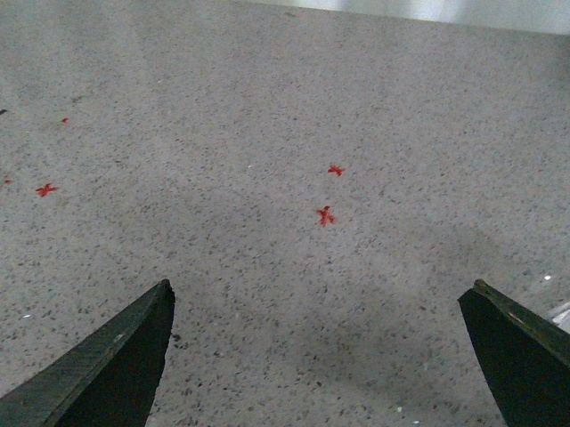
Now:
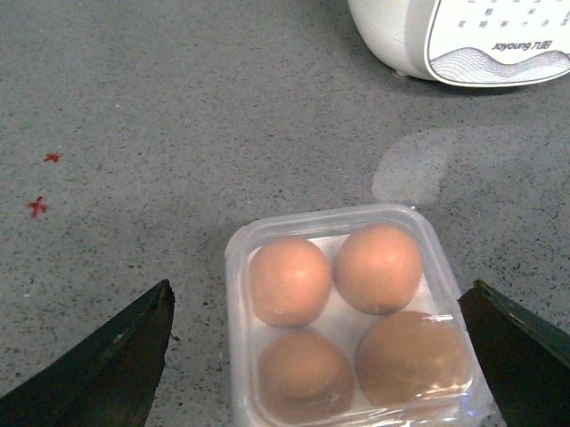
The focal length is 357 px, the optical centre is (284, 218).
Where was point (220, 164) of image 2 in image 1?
[509, 223]
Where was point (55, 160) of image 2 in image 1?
[337, 173]
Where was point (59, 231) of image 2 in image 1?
[347, 246]
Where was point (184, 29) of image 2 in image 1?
[450, 72]
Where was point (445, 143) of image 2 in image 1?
out of view
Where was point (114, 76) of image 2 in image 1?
[384, 103]
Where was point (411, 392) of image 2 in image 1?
out of view
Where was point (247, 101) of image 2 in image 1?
[529, 162]
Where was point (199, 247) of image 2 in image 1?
hidden
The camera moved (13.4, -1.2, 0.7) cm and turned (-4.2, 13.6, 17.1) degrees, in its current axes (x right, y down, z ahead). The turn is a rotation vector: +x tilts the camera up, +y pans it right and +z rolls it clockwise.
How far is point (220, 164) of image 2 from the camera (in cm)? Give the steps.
Match in image 1: (509, 223)
Lens distortion: small
With the camera's turn undone = (509, 223) rotated by (4.2, -13.6, -17.1) degrees = (396, 150)
Disparity in x = 396 − 220 = 176 px
Pixels from centre = 396 − 284 = 112 px
Depth = (focal length × move right − pixels from centre × move ahead) ÷ disparity = (357 × 13.4 − 112 × 0.7) ÷ 176 = (4783.8 − 78.4) ÷ 176 = 4705.4 ÷ 176 = 26.7 cm
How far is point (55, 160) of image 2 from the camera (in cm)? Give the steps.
Match in image 1: (337, 173)
Lens distortion: small
With the camera's turn undone = (337, 173) rotated by (4.2, -13.6, -17.1) degrees = (233, 145)
Disparity in x = 233 − 55 = 178 px
Pixels from centre = 233 − 284 = -51 px
Depth = (focal length × move right − pixels from centre × move ahead) ÷ disparity = (357 × 13.4 − (-51) × 0.7) ÷ 178 = (4783.8 − (-35.7)) ÷ 178 = 4819.5 ÷ 178 = 27.1 cm
